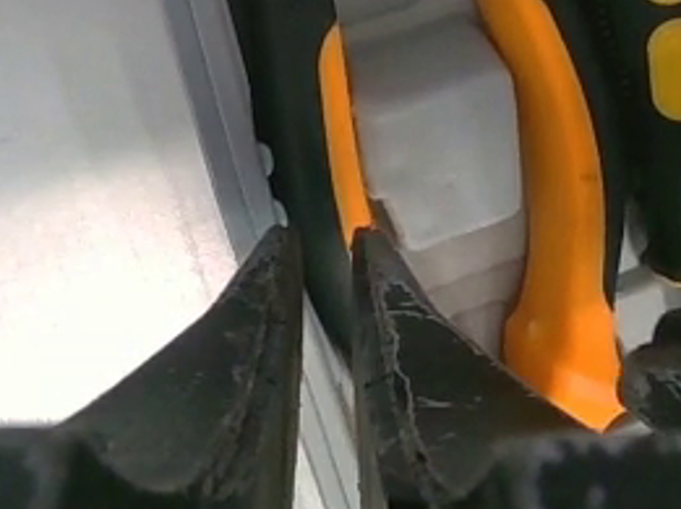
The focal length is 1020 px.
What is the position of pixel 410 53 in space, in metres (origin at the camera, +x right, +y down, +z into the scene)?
(0.012, -0.034, 0.169)

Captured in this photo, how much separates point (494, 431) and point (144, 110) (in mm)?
111

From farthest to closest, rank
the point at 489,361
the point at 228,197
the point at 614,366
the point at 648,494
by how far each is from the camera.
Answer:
the point at 614,366 > the point at 228,197 > the point at 489,361 > the point at 648,494

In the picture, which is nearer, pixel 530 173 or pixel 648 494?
pixel 648 494

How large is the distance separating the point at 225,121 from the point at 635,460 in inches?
4.90

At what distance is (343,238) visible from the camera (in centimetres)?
16.5

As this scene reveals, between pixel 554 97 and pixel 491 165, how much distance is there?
0.015m

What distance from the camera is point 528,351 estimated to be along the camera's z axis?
0.616 feet

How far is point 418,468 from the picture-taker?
6.7cm

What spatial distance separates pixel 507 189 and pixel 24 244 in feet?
0.275

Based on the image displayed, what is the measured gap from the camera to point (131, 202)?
17.8cm

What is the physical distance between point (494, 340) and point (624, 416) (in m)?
0.027

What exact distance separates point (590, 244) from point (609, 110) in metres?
0.024

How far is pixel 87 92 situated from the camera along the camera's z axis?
16.9cm

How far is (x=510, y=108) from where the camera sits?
0.168 m

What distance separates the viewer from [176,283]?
0.611ft

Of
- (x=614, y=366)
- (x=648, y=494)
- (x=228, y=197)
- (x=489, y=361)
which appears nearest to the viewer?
(x=648, y=494)

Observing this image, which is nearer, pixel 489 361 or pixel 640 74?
pixel 489 361

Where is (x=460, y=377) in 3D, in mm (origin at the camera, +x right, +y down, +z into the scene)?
(11, 11, 92)

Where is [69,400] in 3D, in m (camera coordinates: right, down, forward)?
(-0.050, 0.026, 0.191)

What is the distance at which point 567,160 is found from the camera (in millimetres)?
170

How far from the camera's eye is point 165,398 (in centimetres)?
8.7
